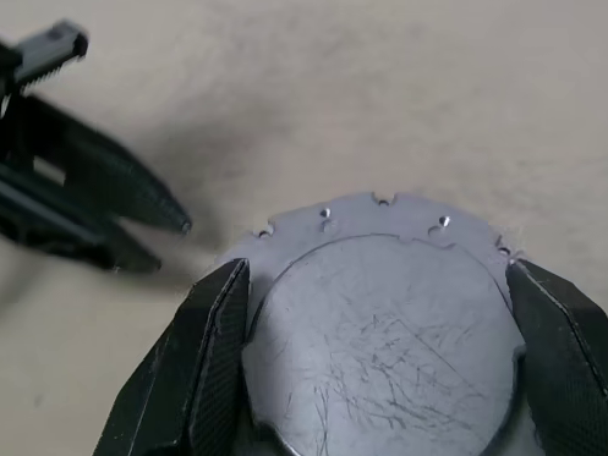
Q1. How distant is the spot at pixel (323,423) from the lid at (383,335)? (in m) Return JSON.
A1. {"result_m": 0.021}

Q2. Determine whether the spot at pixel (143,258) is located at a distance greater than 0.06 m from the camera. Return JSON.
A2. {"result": true}

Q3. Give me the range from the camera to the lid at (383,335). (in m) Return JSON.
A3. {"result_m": 0.096}

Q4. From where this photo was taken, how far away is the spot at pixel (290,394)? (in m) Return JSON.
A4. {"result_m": 0.089}

